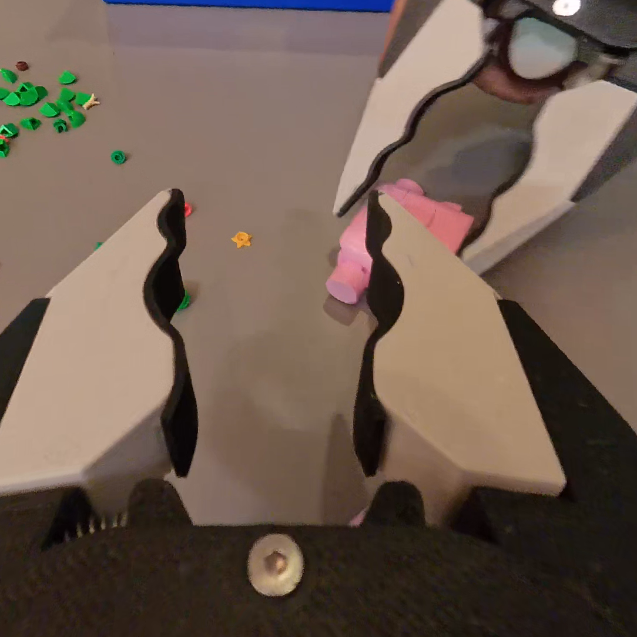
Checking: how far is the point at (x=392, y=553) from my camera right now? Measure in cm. Estimated at 5.7 cm.
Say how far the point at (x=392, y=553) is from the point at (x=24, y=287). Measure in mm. It comes to 223 mm.
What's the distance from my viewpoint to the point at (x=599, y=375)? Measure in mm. About 213 mm from the camera.
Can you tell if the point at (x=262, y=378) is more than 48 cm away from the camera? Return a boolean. False
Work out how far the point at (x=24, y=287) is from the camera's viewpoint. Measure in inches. Roughly 8.6 in from the viewpoint.
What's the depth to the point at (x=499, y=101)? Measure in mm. Maybe 300 mm.
